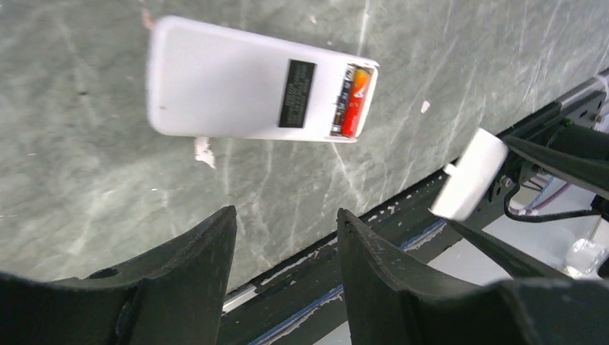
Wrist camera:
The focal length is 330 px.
<question>In the actual world, pixel (46,11) is how far from pixel (538,92) in cm?</question>
<answer>41.2</answer>
<question>If I'm looking through this camera, how far away is pixel (46,11) in cm?</question>
<answer>12.9</answer>
<question>Please report the distance between the lens and pixel (562,167). Give it in cm.</question>
<answer>14.9</answer>
<question>Depth of pixel (403,11) minus depth of pixel (298,73) in cm?</question>
<answer>3.9</answer>
